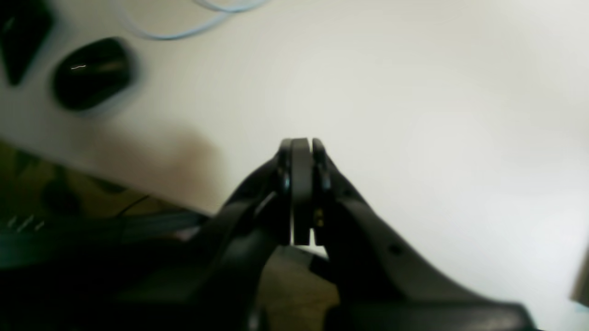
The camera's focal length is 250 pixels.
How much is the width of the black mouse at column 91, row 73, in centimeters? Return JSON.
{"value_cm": 6.5}

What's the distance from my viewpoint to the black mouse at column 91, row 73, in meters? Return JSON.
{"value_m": 0.284}

